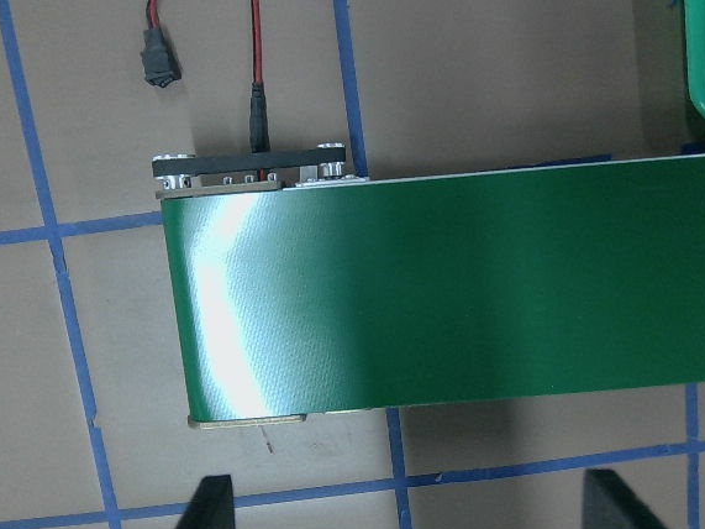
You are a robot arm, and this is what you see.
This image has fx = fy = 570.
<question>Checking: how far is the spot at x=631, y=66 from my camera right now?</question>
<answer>0.416 m</answer>
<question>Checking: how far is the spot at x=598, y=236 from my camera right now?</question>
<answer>0.361 m</answer>
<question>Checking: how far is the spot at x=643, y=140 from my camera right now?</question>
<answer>0.424 m</answer>
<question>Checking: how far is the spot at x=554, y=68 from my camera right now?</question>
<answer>0.417 m</answer>
